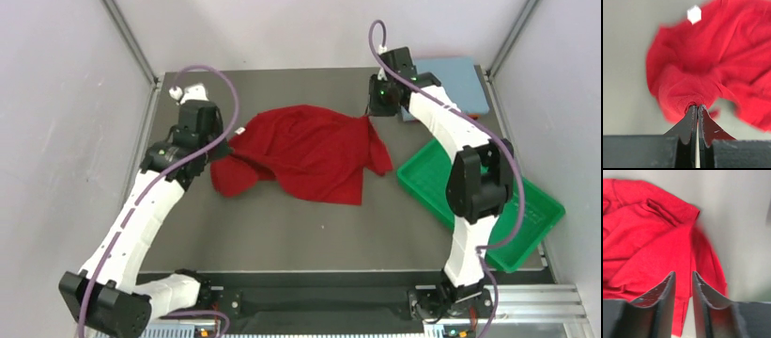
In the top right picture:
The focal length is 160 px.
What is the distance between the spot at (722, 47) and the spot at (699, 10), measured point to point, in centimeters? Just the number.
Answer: 10.5
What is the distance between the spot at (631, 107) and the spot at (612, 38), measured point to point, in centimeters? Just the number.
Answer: 16.3
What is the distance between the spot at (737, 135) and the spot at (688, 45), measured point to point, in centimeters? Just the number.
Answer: 25.3
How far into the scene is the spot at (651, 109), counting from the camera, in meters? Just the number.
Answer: 0.368
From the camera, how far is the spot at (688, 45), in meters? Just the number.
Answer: 0.367
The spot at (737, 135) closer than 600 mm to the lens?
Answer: Yes
